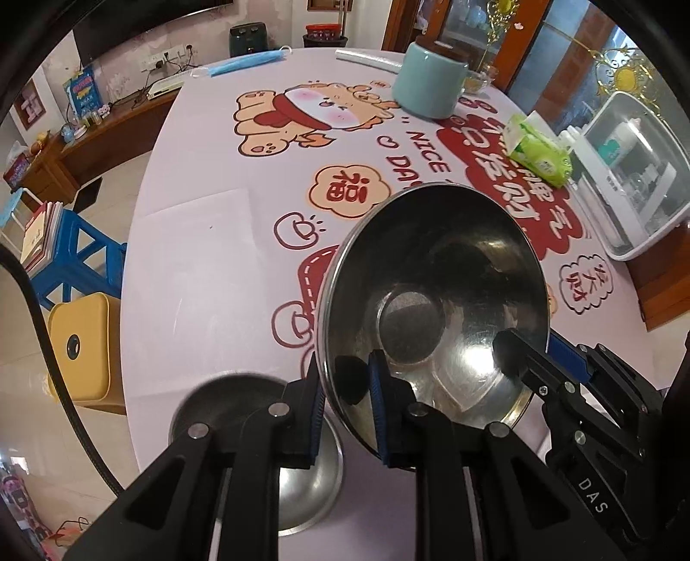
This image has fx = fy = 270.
Q1. What's the depth to pixel x=504, y=317, in m?
A1. approximately 0.132 metres

Q2. Between pixel x=203, y=397 and pixel x=284, y=91, which is nearer the lens?
A2. pixel x=203, y=397

Q3. Which is closest to the camera between pixel x=565, y=323 and pixel x=530, y=360?
A3. pixel x=530, y=360

Q4. What is the depth value of pixel x=219, y=330, in m?
A4. approximately 0.206 metres

Q5. So how far away from us is pixel x=306, y=427 in this picture, in m?
A5. approximately 0.075 metres

Q6. Length of the straight line joining pixel x=565, y=323 and pixel x=219, y=330, in m?
A6. approximately 0.393 metres

